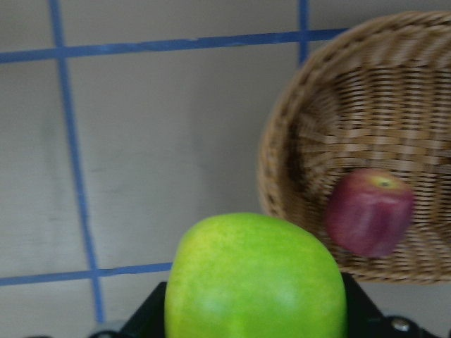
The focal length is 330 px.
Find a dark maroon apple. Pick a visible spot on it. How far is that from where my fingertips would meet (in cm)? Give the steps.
Where the fingertips would meet: at (251, 286), depth ≈ 16.0 cm
Dark maroon apple: at (370, 205), depth ≈ 28.4 cm
Ahead = object depth - fingertip depth = 28.4 - 16.0 = 12.4 cm
Right of the fingertips ≈ 11.3 cm
Down from the fingertips ≈ -2.6 cm
Distance = √(ahead² + right² + down²) = √(12.4² + 11.3² + (-2.6)²) = 17.0 cm
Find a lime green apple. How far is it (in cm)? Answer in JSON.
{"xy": [251, 276], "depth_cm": 12.1}
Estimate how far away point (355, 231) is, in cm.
29.3
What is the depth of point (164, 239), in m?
0.364
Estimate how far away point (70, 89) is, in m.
0.320
